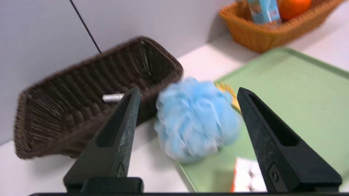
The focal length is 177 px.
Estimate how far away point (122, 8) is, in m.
0.371
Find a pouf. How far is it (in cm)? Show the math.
Position in the image: (194, 119)
Opposite edges: (184, 78), (209, 155)
Size in the image = √((209 − 184)² + (155 − 78)²) = 81 px
Actual size ≈ 11.9 cm
Distance = focal length × actual size ÷ size in the image = 177 × 11.9 ÷ 81 = 26.0 cm
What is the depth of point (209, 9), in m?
0.470
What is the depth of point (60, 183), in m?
0.318
